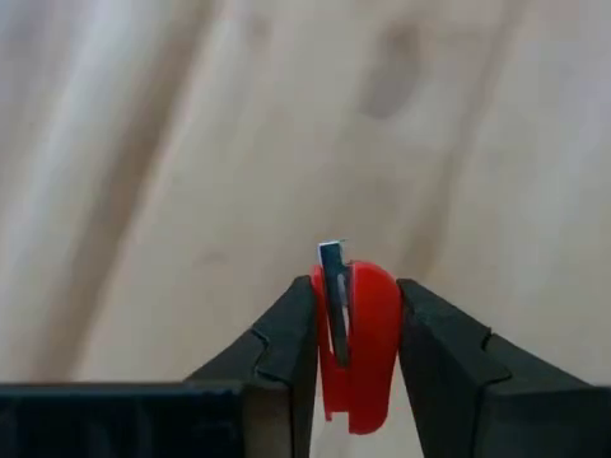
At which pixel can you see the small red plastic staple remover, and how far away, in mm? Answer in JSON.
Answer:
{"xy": [355, 342], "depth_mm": 92}

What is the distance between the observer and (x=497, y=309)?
0.443 ft

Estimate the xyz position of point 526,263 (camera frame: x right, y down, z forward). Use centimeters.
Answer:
(7.4, 1.2, 13.4)

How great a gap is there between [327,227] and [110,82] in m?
0.091

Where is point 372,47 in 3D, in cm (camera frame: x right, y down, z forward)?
(2.3, -6.1, 13.8)

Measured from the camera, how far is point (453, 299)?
0.136 m

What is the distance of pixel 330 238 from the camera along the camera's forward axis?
13.9 centimetres

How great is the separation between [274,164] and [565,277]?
0.342ft

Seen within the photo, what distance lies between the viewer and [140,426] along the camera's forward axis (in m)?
0.036

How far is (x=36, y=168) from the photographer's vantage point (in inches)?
5.81

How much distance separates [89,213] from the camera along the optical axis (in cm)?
14.6

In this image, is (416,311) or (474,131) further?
(474,131)

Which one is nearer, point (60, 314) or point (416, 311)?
point (416, 311)

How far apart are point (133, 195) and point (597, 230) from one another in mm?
158

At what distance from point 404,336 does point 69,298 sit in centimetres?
12.0

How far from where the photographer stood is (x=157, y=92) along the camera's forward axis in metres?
0.144

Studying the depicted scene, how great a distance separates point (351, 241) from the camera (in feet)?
0.455
